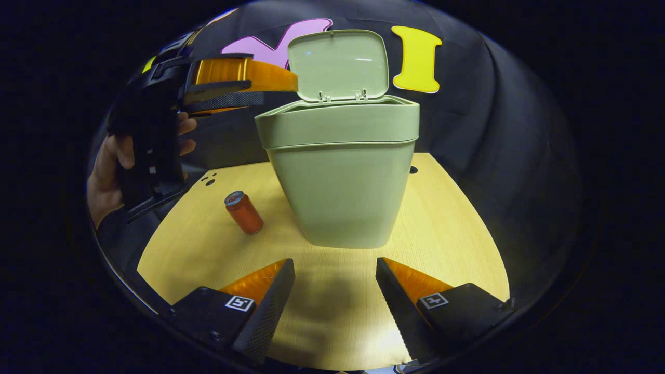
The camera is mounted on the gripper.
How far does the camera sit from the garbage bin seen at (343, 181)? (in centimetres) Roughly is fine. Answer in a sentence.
Along the camera's viewing axis, the garbage bin seen at (343, 181) is 19 centimetres out.

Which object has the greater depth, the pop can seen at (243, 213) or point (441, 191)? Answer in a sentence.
Ranking the pop can seen at (243, 213) and point (441, 191) by depth, the farther comes out as point (441, 191).

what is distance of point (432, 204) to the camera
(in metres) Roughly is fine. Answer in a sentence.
Point (432, 204) lies at roughly 0.35 metres from the camera.

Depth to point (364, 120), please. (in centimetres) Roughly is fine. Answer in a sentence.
Point (364, 120) is at a depth of 14 centimetres.

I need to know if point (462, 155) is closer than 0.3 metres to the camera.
nope

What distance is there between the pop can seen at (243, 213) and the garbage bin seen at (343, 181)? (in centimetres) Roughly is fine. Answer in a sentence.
The pop can seen at (243, 213) and the garbage bin seen at (343, 181) sit about 25 centimetres from each other.

